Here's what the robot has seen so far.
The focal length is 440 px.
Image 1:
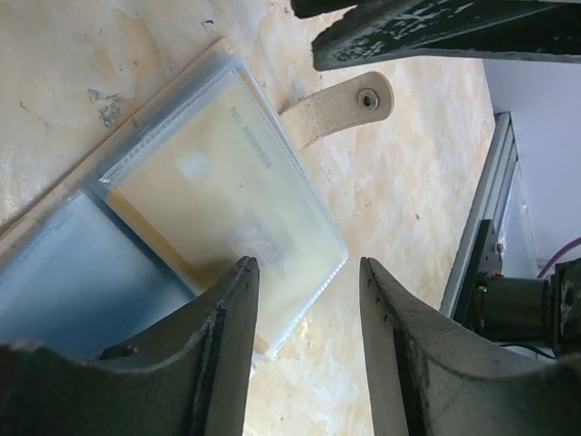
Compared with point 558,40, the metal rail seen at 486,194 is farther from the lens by 378 mm.
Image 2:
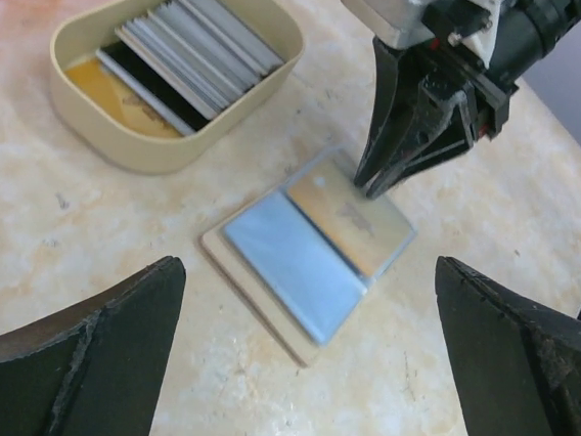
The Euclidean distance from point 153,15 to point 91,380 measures 280 mm.
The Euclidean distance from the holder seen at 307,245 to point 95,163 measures 143 mm.
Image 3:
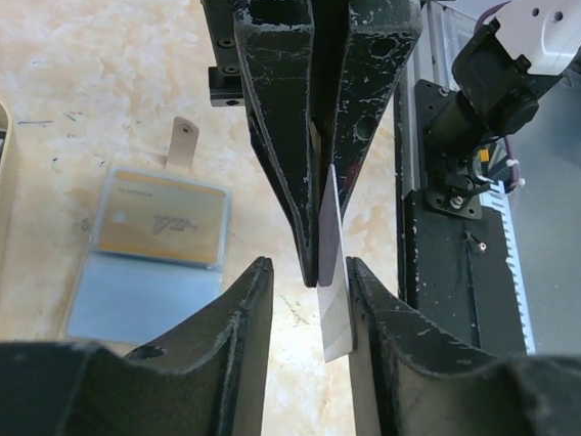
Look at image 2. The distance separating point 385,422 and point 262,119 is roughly 235 mm.
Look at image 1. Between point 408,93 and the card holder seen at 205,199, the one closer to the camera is the card holder seen at 205,199.
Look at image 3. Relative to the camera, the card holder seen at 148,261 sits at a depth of 327 mm.
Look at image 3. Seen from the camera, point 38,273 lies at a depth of 306 mm.
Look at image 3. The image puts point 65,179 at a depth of 345 mm.
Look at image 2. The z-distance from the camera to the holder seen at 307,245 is 301 mm.
